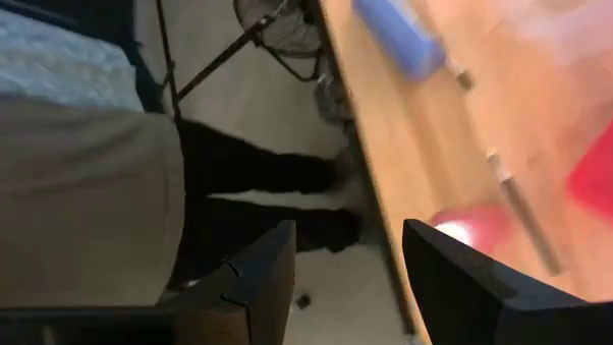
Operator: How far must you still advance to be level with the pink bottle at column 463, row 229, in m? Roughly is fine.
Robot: 0.12 metres
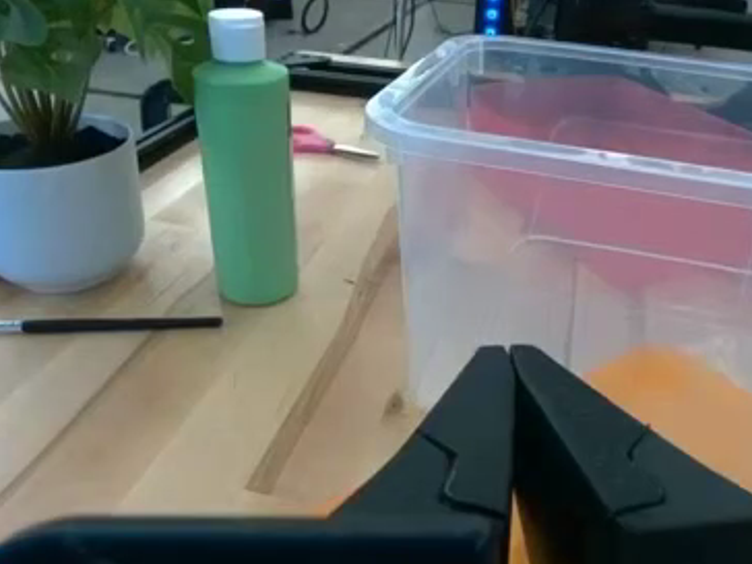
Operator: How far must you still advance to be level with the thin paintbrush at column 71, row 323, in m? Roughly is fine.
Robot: 0.24 metres
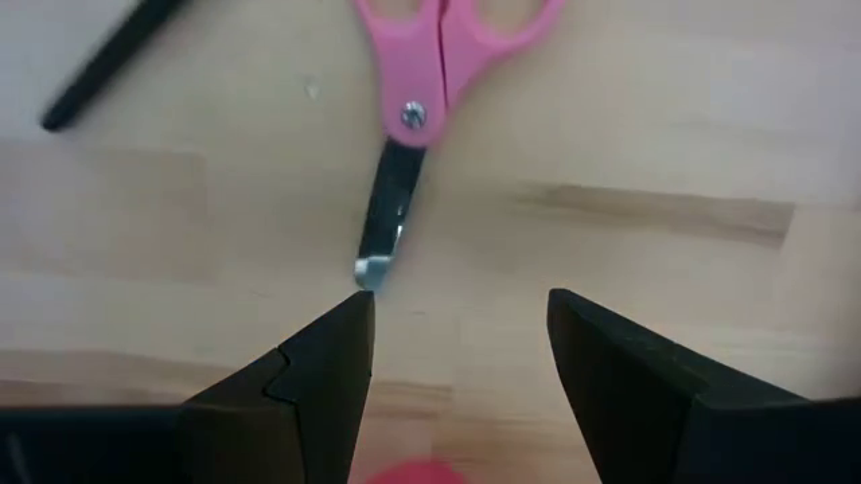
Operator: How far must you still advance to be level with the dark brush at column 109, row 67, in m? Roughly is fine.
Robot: 0.04 metres
